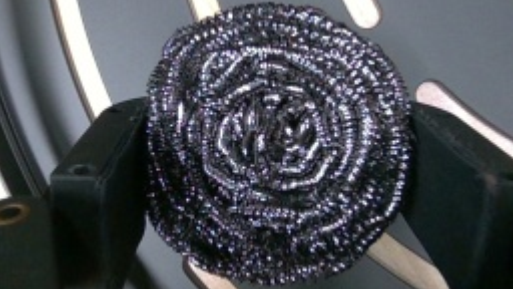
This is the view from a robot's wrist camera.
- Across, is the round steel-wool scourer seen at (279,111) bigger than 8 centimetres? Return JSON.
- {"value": false}
